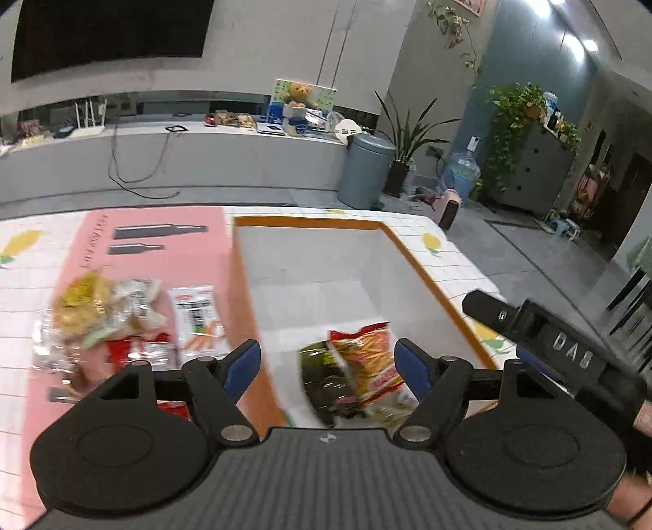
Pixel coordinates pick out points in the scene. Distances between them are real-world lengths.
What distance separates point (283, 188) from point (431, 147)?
1267 mm

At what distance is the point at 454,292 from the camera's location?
1.729 ft

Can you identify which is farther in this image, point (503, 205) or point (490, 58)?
point (503, 205)

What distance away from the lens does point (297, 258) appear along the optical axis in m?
0.405

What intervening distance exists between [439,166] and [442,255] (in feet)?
6.281

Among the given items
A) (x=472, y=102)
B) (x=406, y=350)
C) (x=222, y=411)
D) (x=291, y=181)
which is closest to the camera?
(x=222, y=411)

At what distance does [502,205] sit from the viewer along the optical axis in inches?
102.22

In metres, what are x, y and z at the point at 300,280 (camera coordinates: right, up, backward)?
(-0.038, -0.012, -0.436)

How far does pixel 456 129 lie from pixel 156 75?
210.8 centimetres

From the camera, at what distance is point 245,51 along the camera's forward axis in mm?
1266

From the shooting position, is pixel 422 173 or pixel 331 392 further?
pixel 422 173

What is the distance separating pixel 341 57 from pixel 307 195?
87.7 centimetres

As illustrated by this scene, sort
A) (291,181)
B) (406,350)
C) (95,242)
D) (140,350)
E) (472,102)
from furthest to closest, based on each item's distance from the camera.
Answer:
(472,102), (291,181), (95,242), (140,350), (406,350)

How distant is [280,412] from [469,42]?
98.02 inches

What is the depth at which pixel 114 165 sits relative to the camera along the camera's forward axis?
1171mm

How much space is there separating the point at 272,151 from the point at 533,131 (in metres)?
2.168

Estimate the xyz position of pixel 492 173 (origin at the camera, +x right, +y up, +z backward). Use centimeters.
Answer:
(145.9, 87.4, -230.1)

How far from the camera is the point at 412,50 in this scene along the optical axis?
5.046 ft

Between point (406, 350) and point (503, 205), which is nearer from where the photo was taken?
point (406, 350)

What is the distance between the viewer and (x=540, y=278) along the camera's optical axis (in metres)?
1.673

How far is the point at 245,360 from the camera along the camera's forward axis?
0.379ft

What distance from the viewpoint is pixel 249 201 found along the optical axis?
57.50 inches

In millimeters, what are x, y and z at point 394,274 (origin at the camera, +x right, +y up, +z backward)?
(88, -3, -395)
